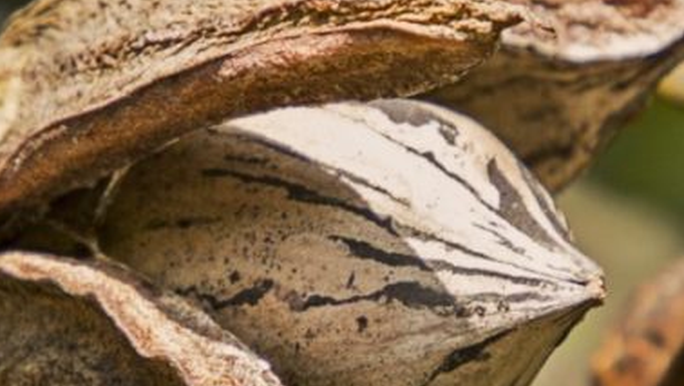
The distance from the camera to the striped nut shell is 189 mm.
